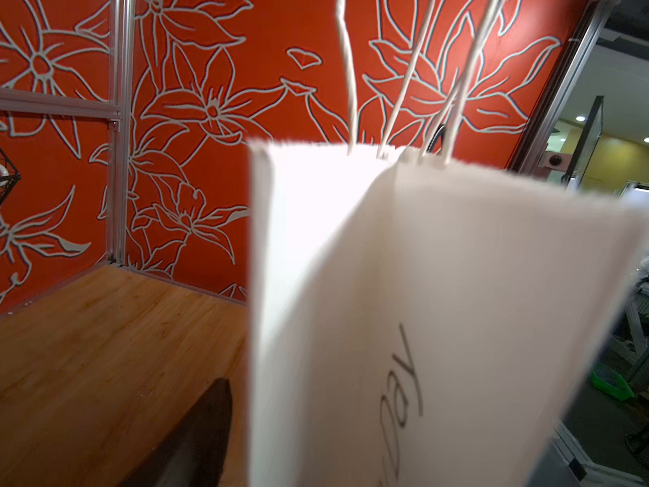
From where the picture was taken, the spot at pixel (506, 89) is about 63.9 cm away.
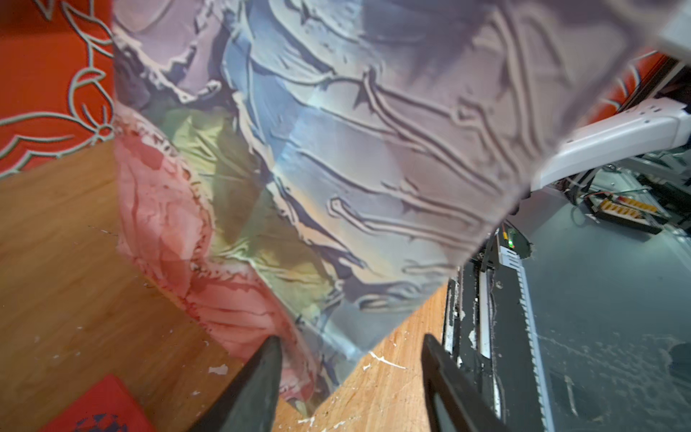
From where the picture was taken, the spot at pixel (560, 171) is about 39.8 cm away.
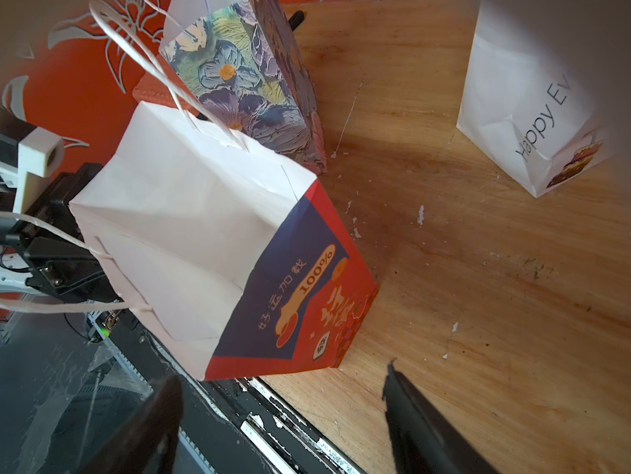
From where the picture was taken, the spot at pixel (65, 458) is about 42.7 cm away.
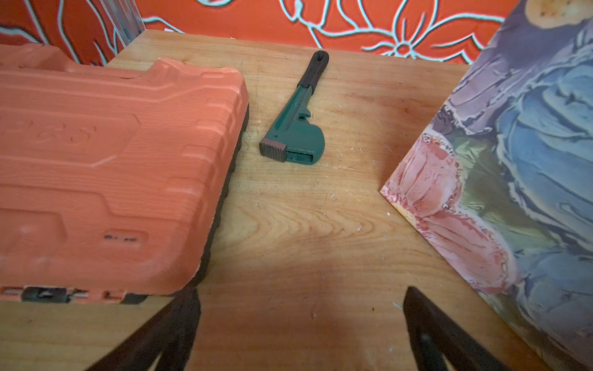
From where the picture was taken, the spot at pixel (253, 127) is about 24.4 cm away.
